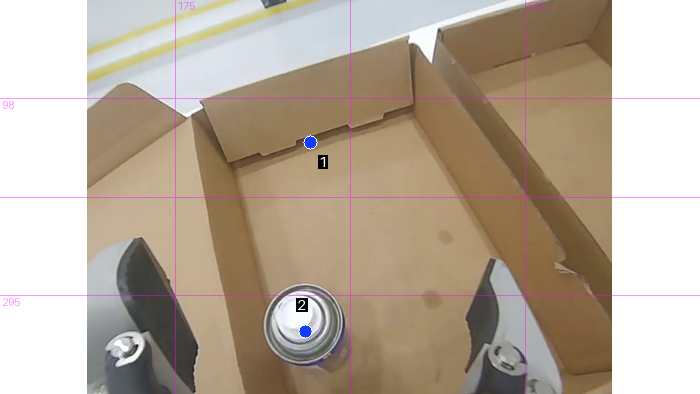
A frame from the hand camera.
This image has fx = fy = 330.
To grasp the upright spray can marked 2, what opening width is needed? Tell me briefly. 4.3 cm wide.
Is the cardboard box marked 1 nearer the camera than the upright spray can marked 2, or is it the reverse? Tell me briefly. The upright spray can.
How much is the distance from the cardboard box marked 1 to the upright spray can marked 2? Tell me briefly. Approximately 23.6 cm.
